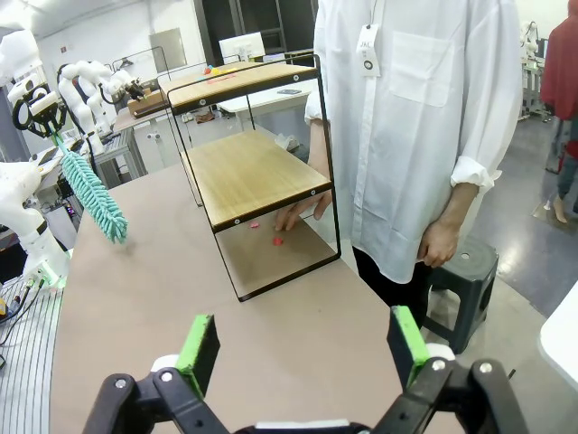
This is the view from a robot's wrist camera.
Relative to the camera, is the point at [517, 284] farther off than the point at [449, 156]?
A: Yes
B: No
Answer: A
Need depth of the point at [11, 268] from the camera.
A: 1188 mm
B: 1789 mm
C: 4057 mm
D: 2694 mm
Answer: B
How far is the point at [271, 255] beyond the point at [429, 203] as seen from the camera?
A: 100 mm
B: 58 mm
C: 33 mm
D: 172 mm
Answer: A
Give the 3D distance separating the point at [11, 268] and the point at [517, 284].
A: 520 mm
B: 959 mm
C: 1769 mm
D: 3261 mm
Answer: D
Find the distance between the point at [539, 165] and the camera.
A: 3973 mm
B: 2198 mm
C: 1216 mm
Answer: B
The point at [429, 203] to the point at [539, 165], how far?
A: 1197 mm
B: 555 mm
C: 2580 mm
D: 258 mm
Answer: C
